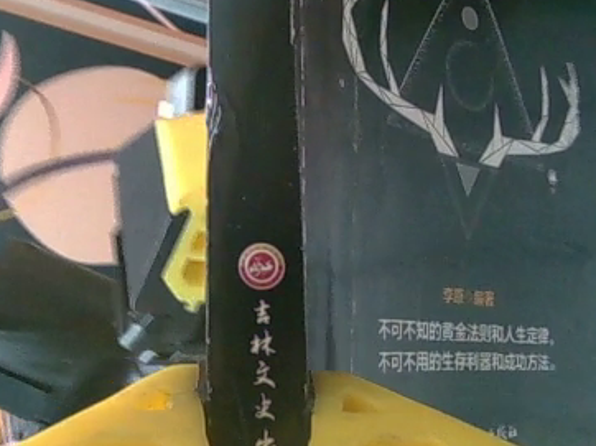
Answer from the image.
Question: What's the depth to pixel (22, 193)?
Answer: 76.4 centimeters

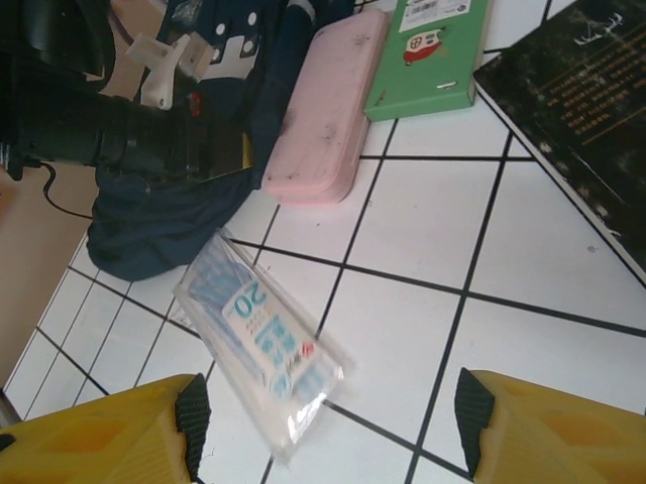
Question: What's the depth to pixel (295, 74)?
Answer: 41.2 centimeters

